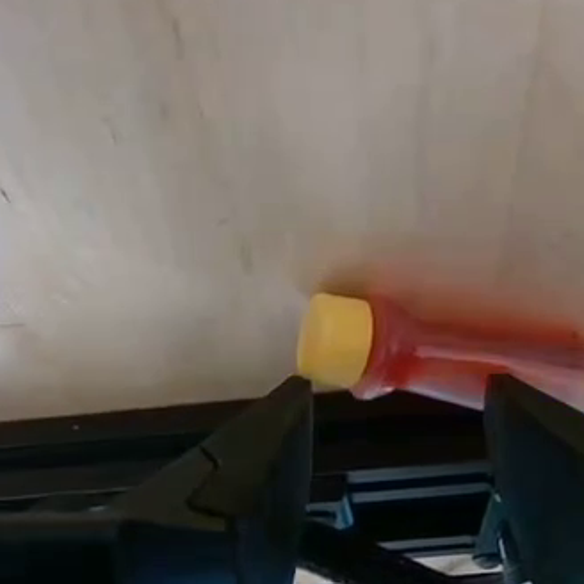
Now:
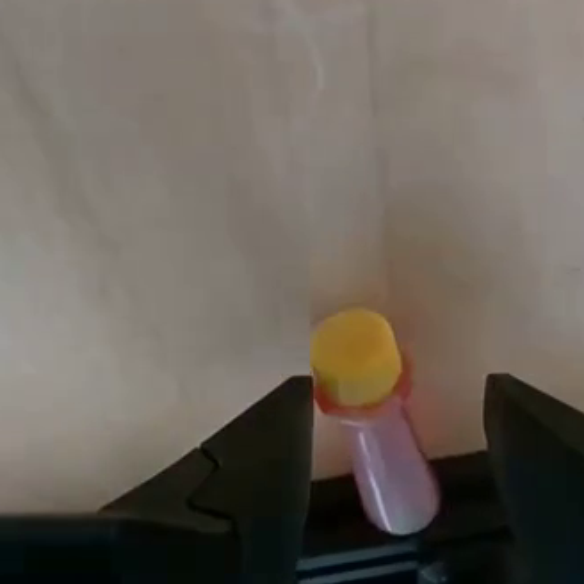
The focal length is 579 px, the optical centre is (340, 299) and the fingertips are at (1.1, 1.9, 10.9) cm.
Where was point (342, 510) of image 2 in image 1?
[419, 421]
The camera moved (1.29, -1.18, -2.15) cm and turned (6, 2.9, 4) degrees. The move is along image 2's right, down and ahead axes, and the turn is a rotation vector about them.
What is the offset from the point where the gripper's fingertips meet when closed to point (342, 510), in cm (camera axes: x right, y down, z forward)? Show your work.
Match in image 1: (419, 421)
Lens distortion: small
Corrected for the turn = (419, 421) rotated by (-6, -2.9, -4) degrees = (402, 480)
Parallax in x = 402 - 342 = 60 px
Pixels from centre = 402 - 340 = 62 px
Depth = (focal length * move right - pixels from centre * move ahead) / parallax = (579 * 1.29 - 62 * (-2.15)) / 60 = (746.91 - (-133.3)) / 60 = 880.21 / 60 = 14.7 cm
Right of the camera = (x - centre x) * depth / focal length = (342 - 340) * 14.7 / 579 = 0.1 cm
Down from the camera = (y - centre y) * depth / focal length = (510 - 299) * 14.7 / 579 = 5.4 cm
Offset = (right, down, depth) - fingertips = (0.1, 5.4, 14.7) - (1.1, 1.9, 10.9) = (-1.0, 3.5, 3.8) cm
Between the fingers? no
